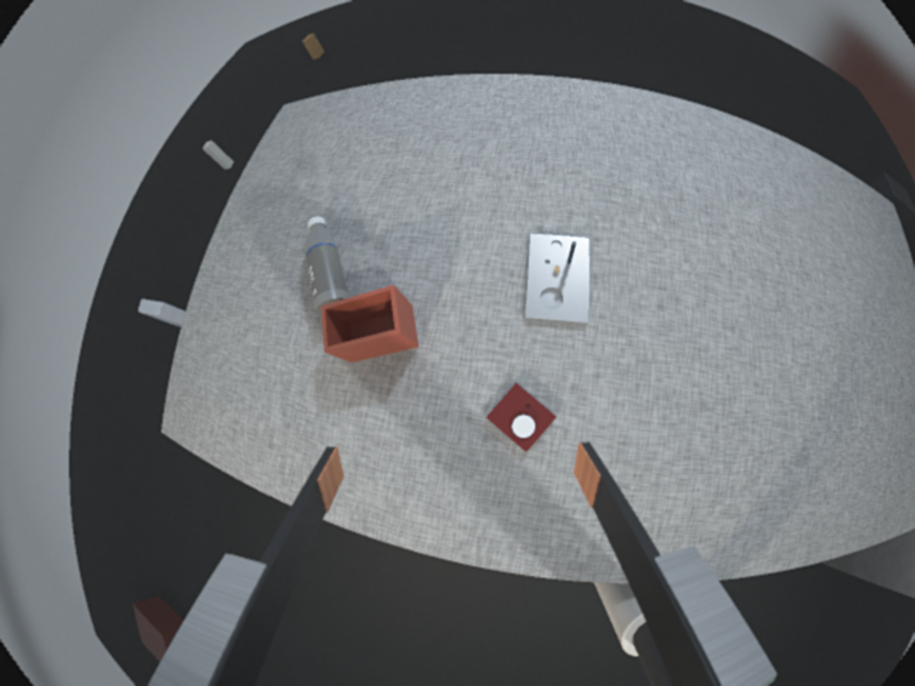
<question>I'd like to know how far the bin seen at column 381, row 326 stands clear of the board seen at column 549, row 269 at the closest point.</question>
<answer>147 mm.</answer>
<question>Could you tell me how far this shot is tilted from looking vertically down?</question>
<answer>17°.</answer>
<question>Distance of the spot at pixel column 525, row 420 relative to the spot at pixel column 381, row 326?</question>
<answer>238 mm.</answer>
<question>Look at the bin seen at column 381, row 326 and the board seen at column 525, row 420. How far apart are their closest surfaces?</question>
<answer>132 mm.</answer>
